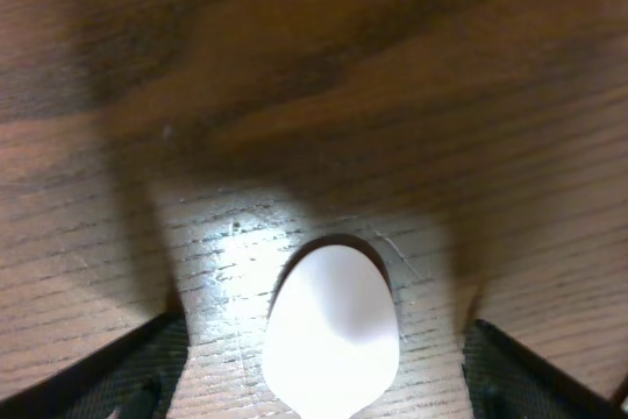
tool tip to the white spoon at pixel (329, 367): 5 mm.
